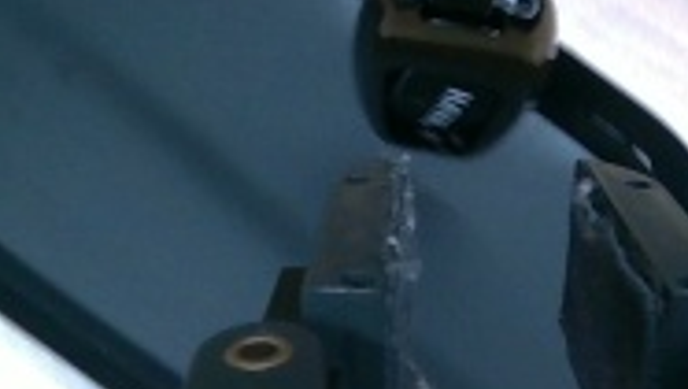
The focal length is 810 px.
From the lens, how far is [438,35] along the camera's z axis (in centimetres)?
15.7

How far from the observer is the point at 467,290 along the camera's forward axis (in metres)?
0.25

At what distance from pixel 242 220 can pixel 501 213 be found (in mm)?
82

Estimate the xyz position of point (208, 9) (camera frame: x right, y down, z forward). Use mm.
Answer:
(-44, -61, 270)

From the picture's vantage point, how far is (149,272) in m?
0.26

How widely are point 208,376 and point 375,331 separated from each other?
16mm

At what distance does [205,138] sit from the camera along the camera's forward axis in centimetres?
26.3

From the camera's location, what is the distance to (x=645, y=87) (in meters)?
0.26

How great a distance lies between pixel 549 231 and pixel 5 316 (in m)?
0.17

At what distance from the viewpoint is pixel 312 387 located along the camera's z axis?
0.232 ft

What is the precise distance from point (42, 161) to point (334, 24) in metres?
0.10

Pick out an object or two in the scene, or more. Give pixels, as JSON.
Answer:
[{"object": "hanging key fob", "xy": [456, 75]}]

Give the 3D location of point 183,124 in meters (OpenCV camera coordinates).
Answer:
(-0.051, -0.022, 0.264)

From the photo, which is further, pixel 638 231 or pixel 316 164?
pixel 316 164

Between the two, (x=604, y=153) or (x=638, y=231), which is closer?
(x=638, y=231)

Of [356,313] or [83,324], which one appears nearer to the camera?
[356,313]

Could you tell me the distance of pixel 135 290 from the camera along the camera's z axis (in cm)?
25.6

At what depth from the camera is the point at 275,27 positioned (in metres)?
0.27
